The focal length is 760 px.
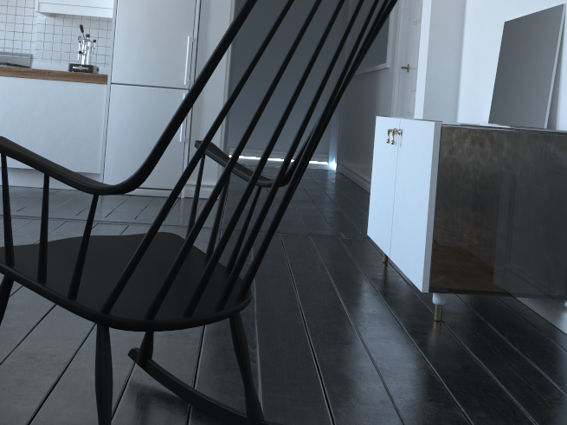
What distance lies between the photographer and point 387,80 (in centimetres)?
658

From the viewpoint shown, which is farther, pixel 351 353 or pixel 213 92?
pixel 213 92

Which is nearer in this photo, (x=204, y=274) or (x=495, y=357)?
(x=204, y=274)

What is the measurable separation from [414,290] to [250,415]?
171cm

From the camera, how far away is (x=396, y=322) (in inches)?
111

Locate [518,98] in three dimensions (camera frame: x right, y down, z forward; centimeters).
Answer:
(104, -50, 329)

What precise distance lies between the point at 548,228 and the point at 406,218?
18.9 ft

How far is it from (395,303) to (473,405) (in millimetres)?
1023

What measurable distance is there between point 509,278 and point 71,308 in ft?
23.7

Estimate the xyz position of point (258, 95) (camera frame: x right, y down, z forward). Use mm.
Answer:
(-353, -1621, 10526)

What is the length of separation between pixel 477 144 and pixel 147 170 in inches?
259

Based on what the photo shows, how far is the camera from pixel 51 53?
6254mm

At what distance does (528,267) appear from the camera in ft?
26.8

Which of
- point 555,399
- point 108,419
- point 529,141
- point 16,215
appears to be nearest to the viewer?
point 108,419

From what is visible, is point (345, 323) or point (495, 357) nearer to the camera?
point (495, 357)

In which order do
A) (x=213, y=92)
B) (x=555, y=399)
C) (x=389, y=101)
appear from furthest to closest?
1. (x=389, y=101)
2. (x=213, y=92)
3. (x=555, y=399)

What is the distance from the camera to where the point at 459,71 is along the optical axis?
436 cm

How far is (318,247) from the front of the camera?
13.7ft

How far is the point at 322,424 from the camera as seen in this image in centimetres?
190

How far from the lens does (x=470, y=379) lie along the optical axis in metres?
2.27

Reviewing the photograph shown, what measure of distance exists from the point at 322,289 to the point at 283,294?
0.67 feet

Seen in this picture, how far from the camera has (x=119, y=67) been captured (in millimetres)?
5610

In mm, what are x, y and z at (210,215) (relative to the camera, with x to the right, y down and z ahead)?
(-470, 17, 5013)
